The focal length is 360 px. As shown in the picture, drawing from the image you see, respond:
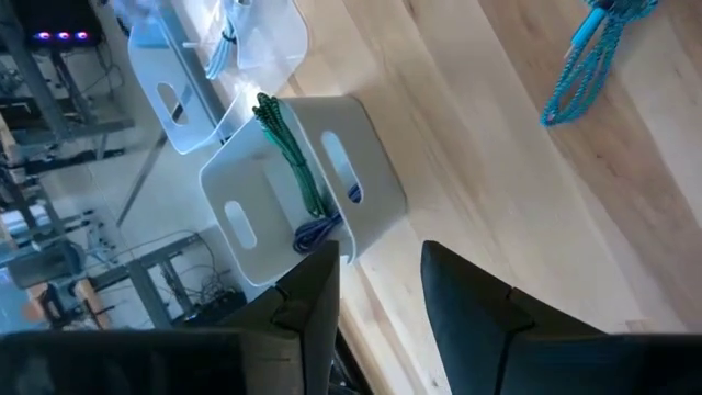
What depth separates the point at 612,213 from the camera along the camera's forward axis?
21.3cm

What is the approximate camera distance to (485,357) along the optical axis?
0.220ft

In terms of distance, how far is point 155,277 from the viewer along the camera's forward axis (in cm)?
296.7

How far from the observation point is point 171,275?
2.993m

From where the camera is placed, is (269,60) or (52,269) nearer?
(269,60)

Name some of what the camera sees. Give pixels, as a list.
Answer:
- teal cable [598, 54]
- white bin [287, 180]

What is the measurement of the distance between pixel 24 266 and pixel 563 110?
5480mm

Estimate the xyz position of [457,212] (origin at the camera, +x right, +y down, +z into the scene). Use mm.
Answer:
(84, 9, 284)

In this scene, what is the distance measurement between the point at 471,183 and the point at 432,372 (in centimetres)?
21.5

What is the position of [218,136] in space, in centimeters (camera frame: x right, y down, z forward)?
(-15.3, -7.3, 40.2)

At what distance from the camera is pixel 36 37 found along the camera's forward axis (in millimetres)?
2680

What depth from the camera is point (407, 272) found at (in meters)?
0.343

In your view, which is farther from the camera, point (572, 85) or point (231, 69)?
point (231, 69)

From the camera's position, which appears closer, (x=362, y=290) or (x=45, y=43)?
(x=362, y=290)

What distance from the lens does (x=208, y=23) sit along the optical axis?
0.414 meters

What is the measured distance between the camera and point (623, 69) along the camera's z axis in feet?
0.614

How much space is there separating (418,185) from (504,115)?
9.1cm

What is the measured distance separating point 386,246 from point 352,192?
88 mm
